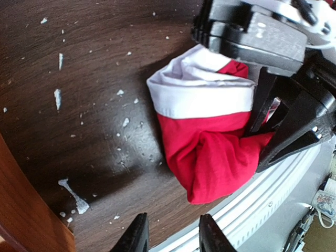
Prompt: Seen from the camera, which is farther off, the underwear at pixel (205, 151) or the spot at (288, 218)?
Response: the spot at (288, 218)

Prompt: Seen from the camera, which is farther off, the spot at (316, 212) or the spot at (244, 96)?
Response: the spot at (316, 212)

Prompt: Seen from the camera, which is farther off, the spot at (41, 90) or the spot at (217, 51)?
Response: the spot at (41, 90)

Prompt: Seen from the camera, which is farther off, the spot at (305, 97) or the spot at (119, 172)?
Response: the spot at (119, 172)

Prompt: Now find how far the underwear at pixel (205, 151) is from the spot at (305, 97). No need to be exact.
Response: around 76 millimeters

